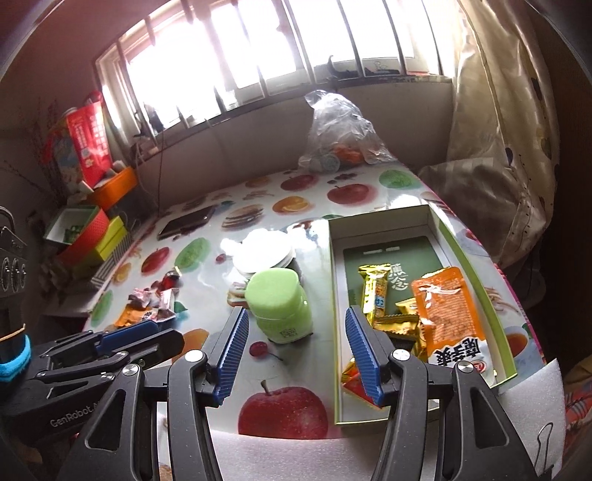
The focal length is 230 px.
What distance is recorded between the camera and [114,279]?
17.33 inches

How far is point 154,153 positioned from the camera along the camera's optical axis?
63.2 cm

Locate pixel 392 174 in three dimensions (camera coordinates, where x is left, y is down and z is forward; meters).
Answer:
(-0.206, -0.166, 0.434)

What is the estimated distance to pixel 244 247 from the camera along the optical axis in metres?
0.268

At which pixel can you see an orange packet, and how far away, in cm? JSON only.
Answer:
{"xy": [450, 314], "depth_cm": 15.7}

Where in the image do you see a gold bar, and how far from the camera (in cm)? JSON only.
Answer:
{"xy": [377, 292], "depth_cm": 20.8}

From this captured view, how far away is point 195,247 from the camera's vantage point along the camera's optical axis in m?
0.428

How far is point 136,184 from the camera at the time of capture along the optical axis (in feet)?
2.106

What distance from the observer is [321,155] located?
51.6cm

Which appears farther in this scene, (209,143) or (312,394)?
(209,143)

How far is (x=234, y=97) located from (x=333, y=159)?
1.213 ft

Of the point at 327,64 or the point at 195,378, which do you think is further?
the point at 327,64

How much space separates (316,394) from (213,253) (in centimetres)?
29.9

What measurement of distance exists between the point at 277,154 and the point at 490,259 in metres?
0.591

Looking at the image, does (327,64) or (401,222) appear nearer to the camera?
(401,222)

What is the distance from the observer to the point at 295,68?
1.803 ft

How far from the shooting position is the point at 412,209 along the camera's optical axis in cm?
27.5

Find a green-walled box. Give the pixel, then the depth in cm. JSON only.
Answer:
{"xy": [476, 282], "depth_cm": 16.7}

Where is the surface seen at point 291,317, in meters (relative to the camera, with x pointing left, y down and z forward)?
(0.003, 0.057, 0.195)

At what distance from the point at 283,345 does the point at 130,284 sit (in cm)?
38.8
